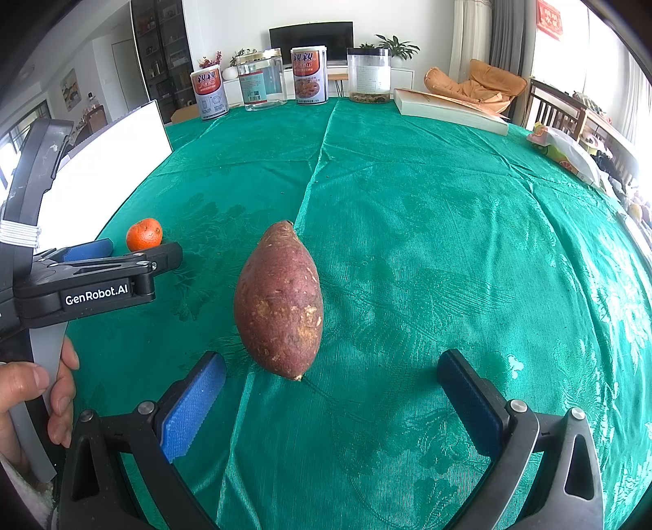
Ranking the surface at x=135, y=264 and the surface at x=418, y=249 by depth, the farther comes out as the surface at x=418, y=249.
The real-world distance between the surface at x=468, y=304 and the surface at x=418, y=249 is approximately 0.048 meters.
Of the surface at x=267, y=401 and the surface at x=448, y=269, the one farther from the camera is the surface at x=448, y=269.
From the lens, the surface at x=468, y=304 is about 0.130 meters away.
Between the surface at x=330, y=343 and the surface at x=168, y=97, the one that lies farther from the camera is the surface at x=168, y=97.
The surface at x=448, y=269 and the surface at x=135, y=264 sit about 0.177 meters from each other.
